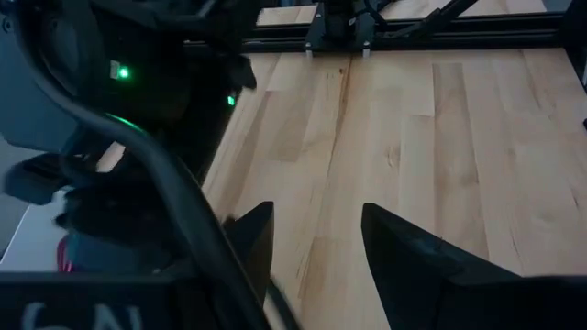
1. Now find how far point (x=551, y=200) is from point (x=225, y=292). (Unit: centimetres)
Somewhere around 41.0 centimetres.
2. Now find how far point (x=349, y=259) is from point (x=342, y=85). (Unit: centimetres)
Somewhere around 30.4 centimetres.
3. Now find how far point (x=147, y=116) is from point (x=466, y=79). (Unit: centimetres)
Somewhere around 48.6 centimetres.
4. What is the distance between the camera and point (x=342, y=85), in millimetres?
Estimated at 509 millimetres.
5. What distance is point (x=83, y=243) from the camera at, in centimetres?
Looks like 15.0 centimetres.
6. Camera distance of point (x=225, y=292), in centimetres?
Approximately 5.4 centimetres.
